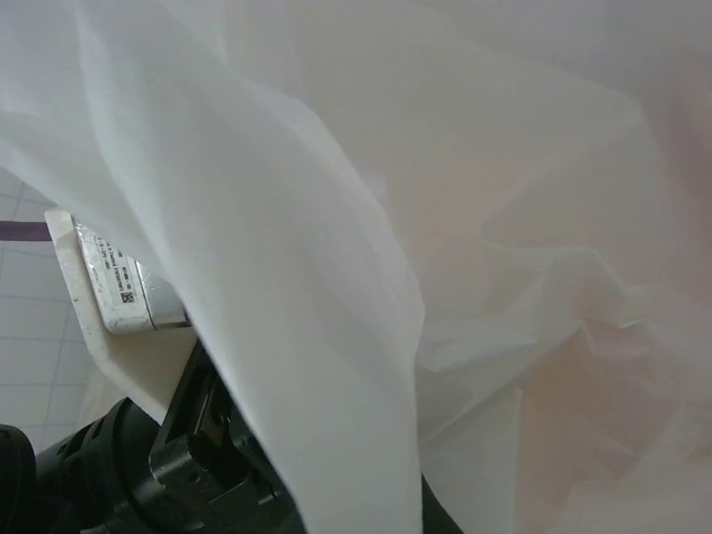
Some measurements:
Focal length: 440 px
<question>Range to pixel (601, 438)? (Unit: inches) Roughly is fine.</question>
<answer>8</answer>
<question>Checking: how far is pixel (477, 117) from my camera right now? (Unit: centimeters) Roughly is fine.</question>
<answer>27</answer>
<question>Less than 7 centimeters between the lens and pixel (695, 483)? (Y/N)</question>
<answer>N</answer>
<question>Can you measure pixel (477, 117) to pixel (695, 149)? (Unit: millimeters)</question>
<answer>117</answer>
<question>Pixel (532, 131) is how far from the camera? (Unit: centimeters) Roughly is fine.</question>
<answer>25</answer>
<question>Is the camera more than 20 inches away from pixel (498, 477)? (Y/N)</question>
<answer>N</answer>
